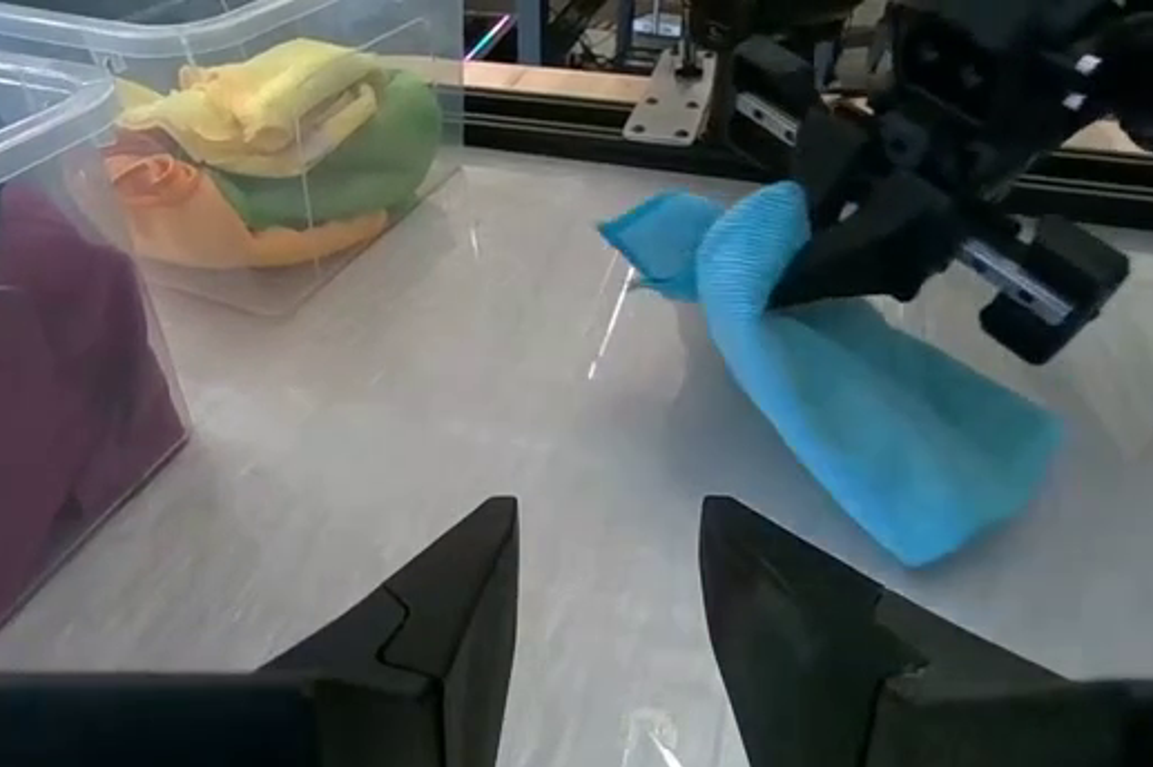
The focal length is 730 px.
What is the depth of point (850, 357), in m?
0.285
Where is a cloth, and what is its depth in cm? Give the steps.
Pixel: (919, 442)
Edge pixels: (661, 197), (1008, 518)
Size in the image = sqrt((1008 - 661)**2 + (518 - 197)**2) = 473 px
Actual size ~ 18.2 cm
Distance = focal length * actual size / size in the image = 730 * 18.2 / 473 = 28.1 cm
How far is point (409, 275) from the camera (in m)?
0.424
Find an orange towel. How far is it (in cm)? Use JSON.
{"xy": [192, 232], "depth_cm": 37.2}
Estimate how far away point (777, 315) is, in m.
0.278
